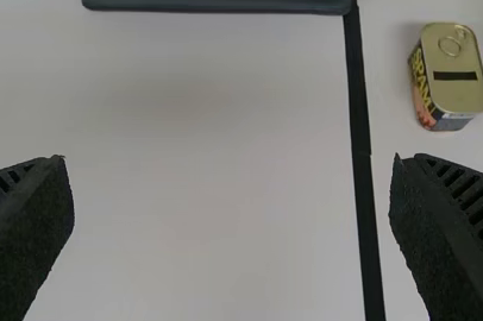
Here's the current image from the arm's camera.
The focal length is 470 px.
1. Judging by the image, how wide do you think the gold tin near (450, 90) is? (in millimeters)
66 mm
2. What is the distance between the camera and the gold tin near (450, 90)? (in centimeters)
44.0 cm
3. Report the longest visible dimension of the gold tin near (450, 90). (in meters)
0.108 m
